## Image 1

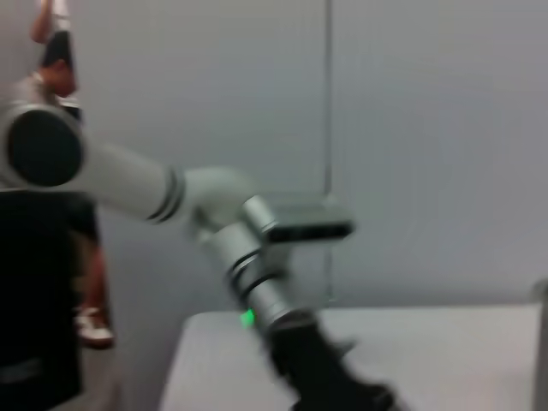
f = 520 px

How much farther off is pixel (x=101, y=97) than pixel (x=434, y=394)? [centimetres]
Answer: 19.1
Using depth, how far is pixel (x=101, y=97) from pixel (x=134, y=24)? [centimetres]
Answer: 11.7
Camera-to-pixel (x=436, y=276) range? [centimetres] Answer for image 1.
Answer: 83.7
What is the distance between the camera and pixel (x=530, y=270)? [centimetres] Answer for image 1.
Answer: 82.3
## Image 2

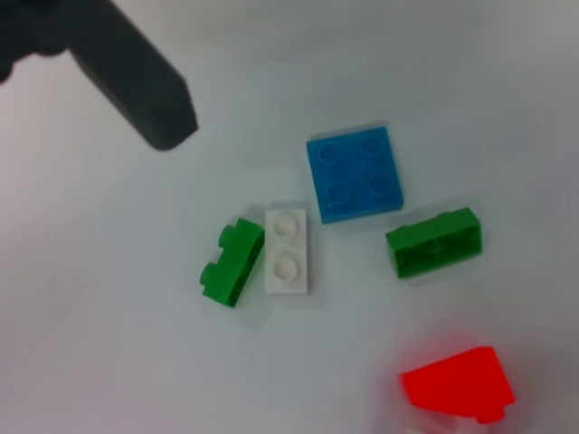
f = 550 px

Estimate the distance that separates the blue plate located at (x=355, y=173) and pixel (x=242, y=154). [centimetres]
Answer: 4.7
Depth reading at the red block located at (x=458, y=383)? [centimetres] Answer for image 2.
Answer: 18.1
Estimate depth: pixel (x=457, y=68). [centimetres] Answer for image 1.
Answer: 73.8
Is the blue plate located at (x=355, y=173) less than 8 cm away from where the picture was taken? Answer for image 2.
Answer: no
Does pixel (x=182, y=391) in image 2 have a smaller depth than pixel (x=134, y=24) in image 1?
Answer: yes
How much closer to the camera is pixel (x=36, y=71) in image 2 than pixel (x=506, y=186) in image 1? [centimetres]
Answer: 54.5
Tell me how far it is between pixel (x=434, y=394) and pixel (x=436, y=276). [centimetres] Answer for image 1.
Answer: 28.6
